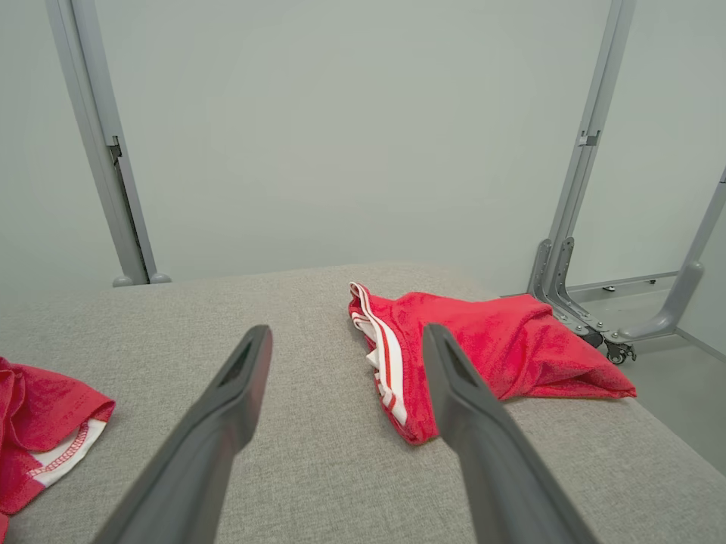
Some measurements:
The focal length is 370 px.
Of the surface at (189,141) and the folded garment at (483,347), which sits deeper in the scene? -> surface at (189,141)
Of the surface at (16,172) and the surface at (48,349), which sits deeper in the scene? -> surface at (16,172)
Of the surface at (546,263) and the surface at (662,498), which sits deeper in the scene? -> surface at (546,263)
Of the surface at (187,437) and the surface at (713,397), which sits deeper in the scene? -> surface at (713,397)
